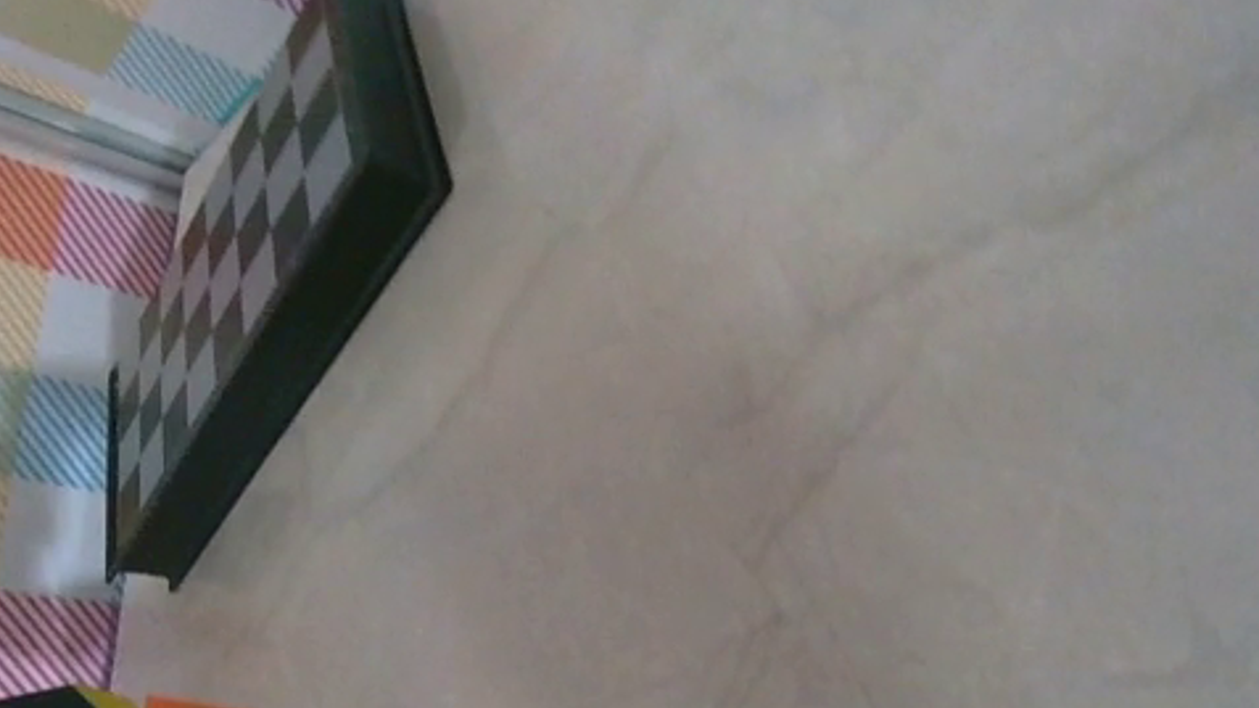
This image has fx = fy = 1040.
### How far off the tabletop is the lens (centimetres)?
The camera is at 21.7 cm.

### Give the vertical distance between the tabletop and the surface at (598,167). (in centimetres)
It's 0.0 cm up.

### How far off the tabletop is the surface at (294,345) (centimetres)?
It's 2.2 cm up.

